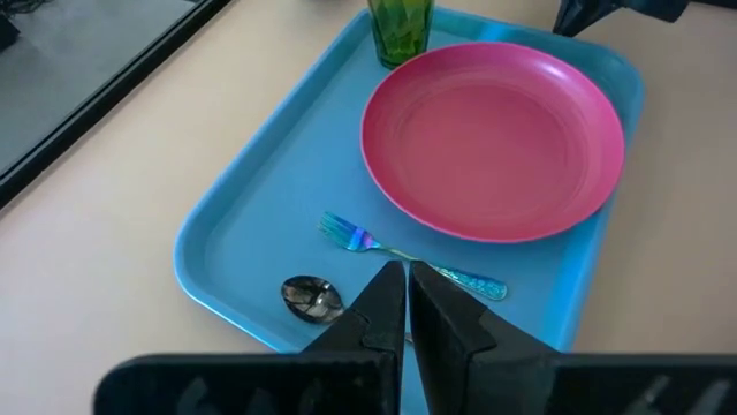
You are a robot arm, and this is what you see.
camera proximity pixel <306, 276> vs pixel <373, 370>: Pixel <373, 370>
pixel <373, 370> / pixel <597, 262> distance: 36.1 cm
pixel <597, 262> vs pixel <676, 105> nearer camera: Pixel <597, 262>
